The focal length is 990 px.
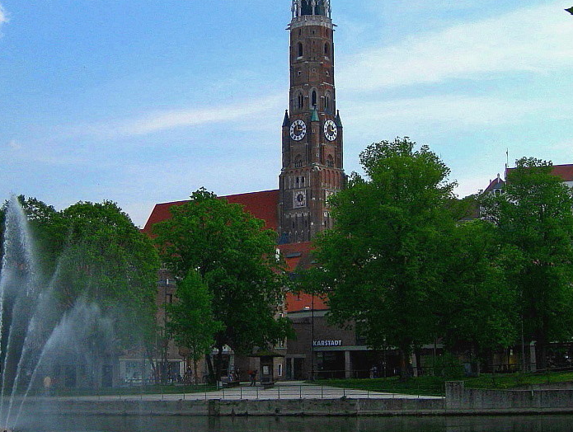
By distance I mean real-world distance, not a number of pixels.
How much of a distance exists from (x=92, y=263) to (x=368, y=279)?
18885 millimetres

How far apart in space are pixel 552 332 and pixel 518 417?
13.7 meters

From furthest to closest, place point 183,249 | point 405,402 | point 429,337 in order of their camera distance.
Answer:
point 183,249, point 429,337, point 405,402

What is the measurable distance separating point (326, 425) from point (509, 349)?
3218 centimetres

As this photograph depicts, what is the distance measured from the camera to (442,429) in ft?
146

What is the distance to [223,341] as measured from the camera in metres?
77.8

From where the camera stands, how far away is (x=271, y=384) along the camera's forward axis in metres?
72.7

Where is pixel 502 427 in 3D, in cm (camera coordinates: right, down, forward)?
(975, 952, 4520)

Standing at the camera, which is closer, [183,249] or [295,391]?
[295,391]

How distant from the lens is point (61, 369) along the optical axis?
74.0 m

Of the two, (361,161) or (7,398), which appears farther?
(361,161)

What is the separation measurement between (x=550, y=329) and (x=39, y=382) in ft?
115

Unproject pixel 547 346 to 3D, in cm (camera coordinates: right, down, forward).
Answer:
(1867, 931, 7117)

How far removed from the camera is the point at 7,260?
226ft

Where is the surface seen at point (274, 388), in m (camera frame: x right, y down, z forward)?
(-0.83, 11.70, 68.17)

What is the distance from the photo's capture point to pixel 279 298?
80.1 m

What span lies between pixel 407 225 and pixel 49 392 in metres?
25.1

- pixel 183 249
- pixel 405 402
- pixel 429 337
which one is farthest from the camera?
pixel 183 249

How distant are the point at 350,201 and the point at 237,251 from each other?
41.8 ft

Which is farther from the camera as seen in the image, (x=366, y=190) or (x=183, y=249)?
(x=183, y=249)

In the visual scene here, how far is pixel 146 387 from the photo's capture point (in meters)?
68.3

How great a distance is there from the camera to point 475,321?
62.1m

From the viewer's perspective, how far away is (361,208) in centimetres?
6727
